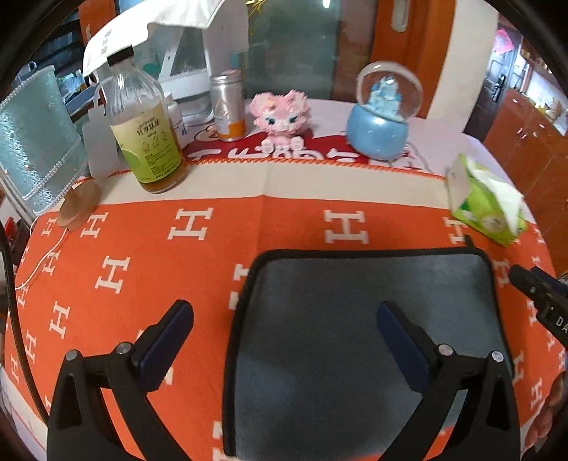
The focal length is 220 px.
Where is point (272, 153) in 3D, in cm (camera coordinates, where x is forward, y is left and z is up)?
(30.6, 1.5, 12.9)

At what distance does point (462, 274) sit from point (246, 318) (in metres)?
0.235

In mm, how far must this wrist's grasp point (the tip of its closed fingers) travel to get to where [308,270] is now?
68

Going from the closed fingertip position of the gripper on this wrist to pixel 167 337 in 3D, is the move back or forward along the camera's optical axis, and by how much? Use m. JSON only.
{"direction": "back", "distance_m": 0.051}

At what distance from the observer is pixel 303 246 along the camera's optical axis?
218mm

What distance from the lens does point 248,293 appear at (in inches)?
7.20

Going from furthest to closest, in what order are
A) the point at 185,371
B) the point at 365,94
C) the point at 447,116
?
the point at 447,116 > the point at 365,94 > the point at 185,371

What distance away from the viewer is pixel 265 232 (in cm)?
22.7

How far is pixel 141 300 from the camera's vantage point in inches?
7.20

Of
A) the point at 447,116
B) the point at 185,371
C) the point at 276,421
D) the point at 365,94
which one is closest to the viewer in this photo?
the point at 276,421

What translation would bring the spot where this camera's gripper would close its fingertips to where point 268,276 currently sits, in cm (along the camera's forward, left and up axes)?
(5.9, 1.2, 0.3)

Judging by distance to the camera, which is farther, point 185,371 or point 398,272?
point 398,272

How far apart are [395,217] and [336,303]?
0.453 feet

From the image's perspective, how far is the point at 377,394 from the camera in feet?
0.429

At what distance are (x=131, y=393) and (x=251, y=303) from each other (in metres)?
0.137

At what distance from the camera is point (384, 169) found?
0.287 m

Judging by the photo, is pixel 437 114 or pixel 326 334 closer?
pixel 326 334

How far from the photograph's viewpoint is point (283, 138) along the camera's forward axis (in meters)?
0.296

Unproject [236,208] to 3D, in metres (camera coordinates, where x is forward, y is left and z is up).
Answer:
(0.244, 0.052, 0.036)

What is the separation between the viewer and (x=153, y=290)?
18.9cm

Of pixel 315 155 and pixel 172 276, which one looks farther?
pixel 315 155

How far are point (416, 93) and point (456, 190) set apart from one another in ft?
0.504

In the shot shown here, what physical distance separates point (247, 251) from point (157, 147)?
0.163 m

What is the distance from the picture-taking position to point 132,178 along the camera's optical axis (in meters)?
0.282

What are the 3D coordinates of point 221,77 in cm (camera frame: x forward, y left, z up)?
(23.5, 8.6, 22.9)

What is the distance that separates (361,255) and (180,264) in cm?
18.1

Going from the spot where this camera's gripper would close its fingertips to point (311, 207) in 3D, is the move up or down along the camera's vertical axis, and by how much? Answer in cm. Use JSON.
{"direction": "up", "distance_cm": 7.2}
